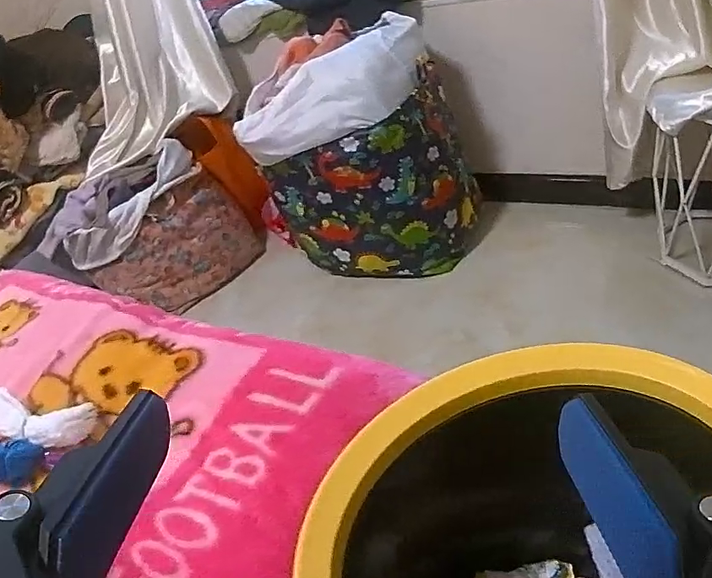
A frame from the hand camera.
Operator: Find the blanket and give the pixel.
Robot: (x=234, y=466)
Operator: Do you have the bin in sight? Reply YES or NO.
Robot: YES
